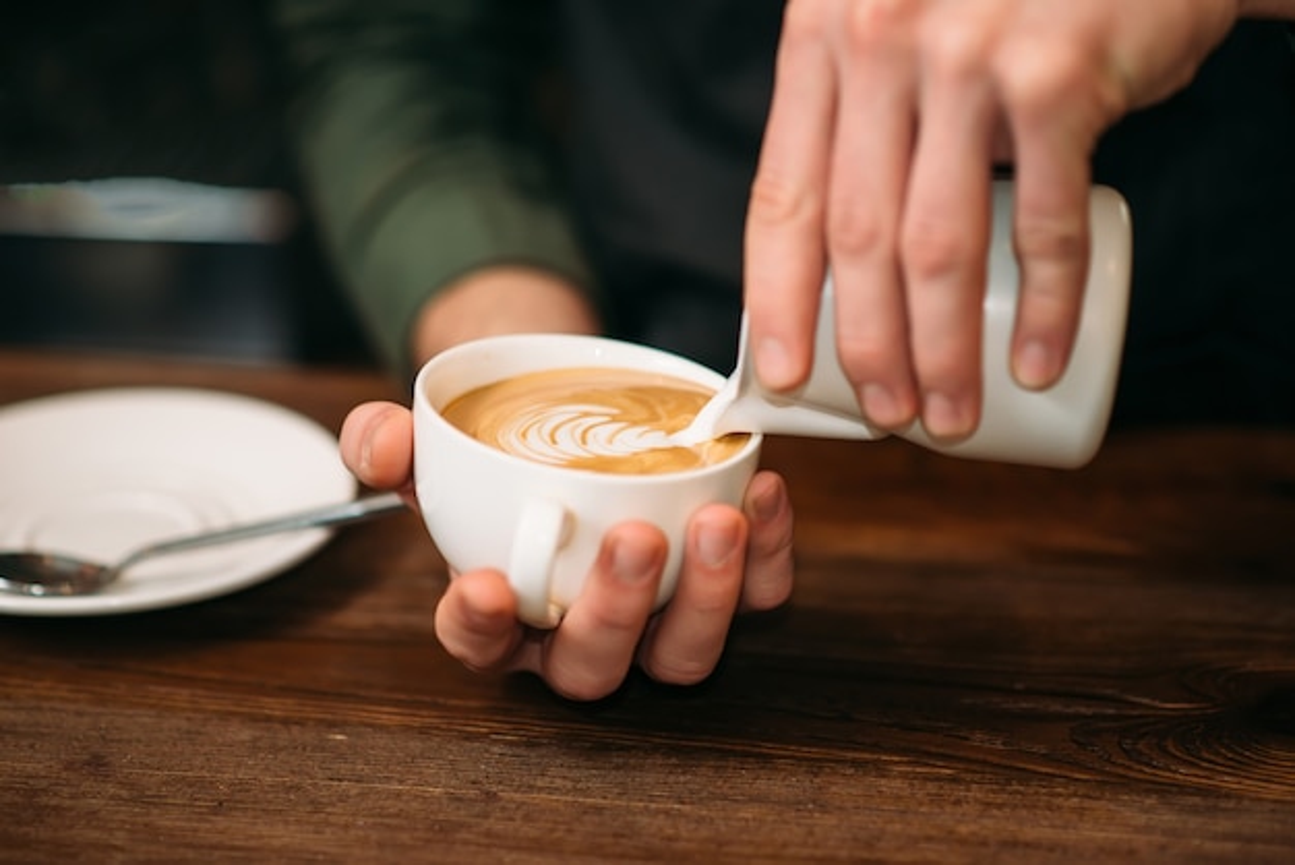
physically larger of the crema on coffee at 592,421, the white milk pitcher at 1006,402	the white milk pitcher
the cup rim at 538,367 overall length	10.0 cm
the white milk pitcher at 1006,402 z distance from camera	50.4 cm
more distant of the cup handle at 536,561 / the cup rim at 538,367	the cup rim
the white milk pitcher at 1006,402 real width	6.8 cm
the cup handle at 536,561 measured width	1.1 cm
camera depth of the crema on coffee at 592,421	56.4 cm
